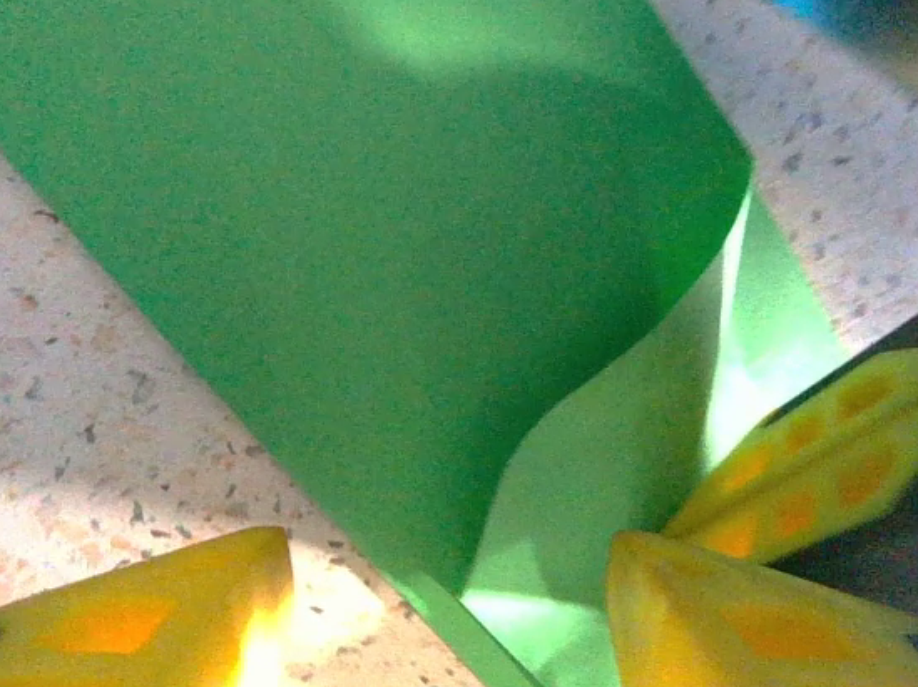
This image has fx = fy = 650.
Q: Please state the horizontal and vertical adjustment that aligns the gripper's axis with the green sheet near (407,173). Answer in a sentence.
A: It's 0.7 centimeters to the left and 4.7 centimeters up in the gripper's frame.
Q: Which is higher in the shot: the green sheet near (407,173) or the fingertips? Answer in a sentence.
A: The green sheet near (407,173) is higher in the shot.
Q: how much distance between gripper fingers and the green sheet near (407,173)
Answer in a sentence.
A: The green sheet near (407,173) lies roughly 6.0 centimeters from the fingertips.
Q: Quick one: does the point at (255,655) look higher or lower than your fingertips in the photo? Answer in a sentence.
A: In the photo, the point at (255,655) appears lower than the fingertips.
